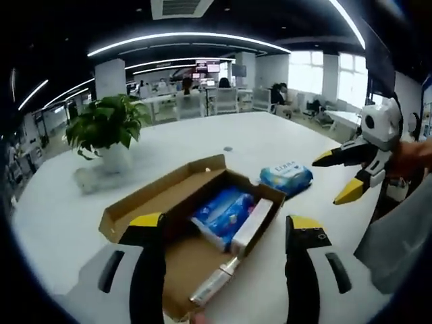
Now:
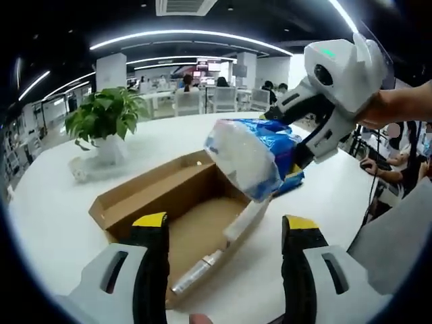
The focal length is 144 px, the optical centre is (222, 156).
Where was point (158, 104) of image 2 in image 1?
[159, 107]
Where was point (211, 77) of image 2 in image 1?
[211, 79]
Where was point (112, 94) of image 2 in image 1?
[113, 102]
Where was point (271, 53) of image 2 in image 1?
[270, 51]
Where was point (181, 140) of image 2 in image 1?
[186, 145]
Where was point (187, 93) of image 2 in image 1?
[188, 96]
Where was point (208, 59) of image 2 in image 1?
[207, 61]
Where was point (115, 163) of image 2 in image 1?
[120, 173]
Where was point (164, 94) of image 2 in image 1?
[164, 98]
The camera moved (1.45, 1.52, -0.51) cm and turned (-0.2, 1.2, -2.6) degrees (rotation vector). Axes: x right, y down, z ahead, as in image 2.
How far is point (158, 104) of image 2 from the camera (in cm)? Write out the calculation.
Same point in image 1: (159, 107)
Lens distortion: too large to triangulate
Depth by eye: about 417.4 cm
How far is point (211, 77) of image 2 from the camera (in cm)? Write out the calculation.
Same point in image 1: (211, 79)
Lens distortion: too large to triangulate
Depth by eye: about 335.0 cm
